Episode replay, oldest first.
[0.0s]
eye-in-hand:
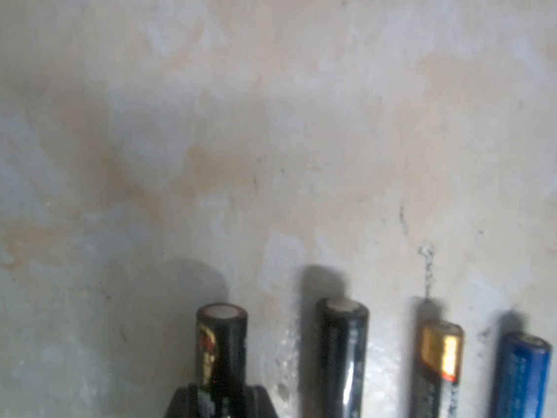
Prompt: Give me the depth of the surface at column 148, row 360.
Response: 3.7 in

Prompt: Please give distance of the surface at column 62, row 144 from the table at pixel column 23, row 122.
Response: 0.4 in

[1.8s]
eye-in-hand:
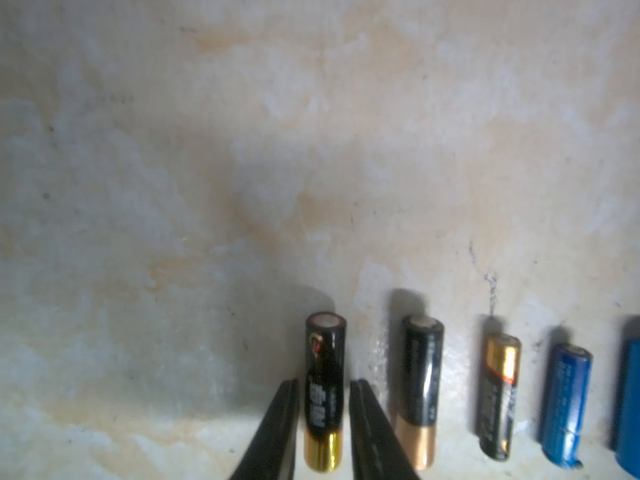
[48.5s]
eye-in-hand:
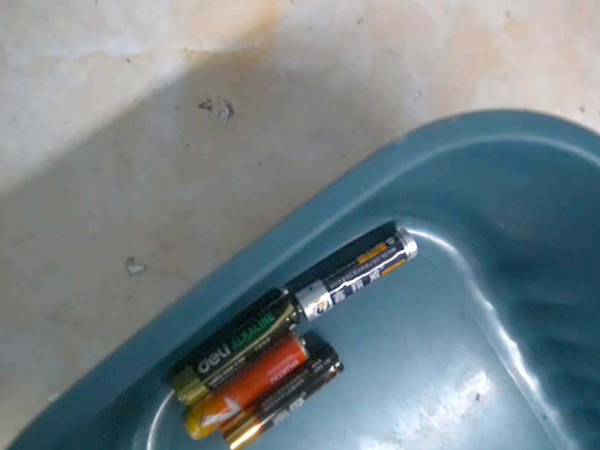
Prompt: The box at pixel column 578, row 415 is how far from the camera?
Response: 5.4 in

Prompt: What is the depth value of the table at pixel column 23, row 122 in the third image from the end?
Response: 3.1 in

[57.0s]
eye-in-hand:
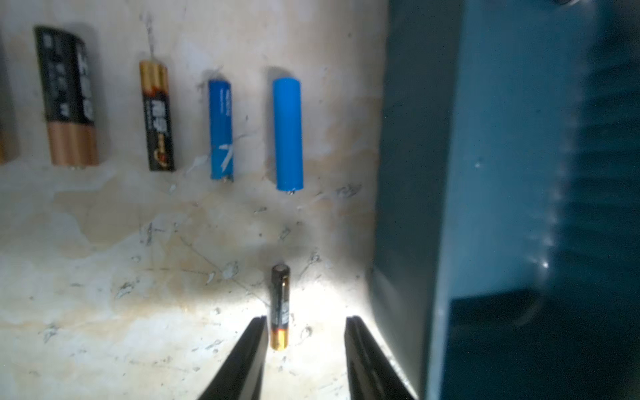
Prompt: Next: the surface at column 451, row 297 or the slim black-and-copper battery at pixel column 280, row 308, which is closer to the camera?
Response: the slim black-and-copper battery at pixel column 280, row 308

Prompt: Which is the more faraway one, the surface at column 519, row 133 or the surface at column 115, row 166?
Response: the surface at column 519, row 133

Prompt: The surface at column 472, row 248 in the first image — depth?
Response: 4.3 in

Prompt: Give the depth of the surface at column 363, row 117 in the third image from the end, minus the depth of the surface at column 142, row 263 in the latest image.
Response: -0.9 in

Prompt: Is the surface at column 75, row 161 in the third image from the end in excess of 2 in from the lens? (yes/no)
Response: yes

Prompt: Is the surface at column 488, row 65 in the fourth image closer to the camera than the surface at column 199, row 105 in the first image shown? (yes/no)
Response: no

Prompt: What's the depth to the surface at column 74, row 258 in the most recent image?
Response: 4.1 in

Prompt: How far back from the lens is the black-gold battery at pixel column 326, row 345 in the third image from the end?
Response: 3.4 in

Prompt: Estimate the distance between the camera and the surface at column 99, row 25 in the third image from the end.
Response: 3.4 in

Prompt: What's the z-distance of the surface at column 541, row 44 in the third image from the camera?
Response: 5.9 in

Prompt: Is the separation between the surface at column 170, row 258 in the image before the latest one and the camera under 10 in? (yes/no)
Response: yes

